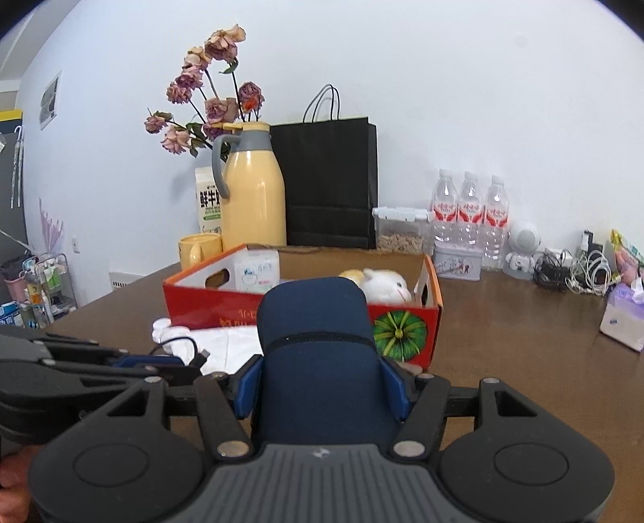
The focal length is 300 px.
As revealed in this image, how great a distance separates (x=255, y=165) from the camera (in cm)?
54.2

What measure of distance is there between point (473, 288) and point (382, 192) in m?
0.331

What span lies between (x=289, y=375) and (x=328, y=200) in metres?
0.578

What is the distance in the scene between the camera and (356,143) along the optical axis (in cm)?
57.5

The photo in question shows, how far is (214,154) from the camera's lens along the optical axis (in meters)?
0.494

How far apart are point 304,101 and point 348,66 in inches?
6.04

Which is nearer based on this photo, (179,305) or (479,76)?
(179,305)

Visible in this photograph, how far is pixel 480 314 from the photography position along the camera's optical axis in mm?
419

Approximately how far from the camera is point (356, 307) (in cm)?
15.6

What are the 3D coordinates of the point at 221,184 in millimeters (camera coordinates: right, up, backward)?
(-193, 201, -521)

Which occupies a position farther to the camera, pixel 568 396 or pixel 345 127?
pixel 345 127

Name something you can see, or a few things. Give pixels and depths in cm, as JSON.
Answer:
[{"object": "mug", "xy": [200, 250], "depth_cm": 54.8}, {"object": "red box", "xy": [209, 302], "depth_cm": 32.9}, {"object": "yellow jug", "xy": [252, 189], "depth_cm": 54.8}, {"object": "black bag", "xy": [330, 181], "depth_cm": 63.0}, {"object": "navy case", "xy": [318, 342], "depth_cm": 13.2}]

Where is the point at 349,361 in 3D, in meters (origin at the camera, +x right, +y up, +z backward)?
(0.011, -0.030, -0.124)

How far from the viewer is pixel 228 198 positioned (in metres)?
0.552

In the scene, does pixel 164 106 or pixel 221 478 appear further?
pixel 164 106

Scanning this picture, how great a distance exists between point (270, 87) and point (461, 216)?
615 mm

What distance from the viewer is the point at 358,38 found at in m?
0.565

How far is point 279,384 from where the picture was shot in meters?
0.118
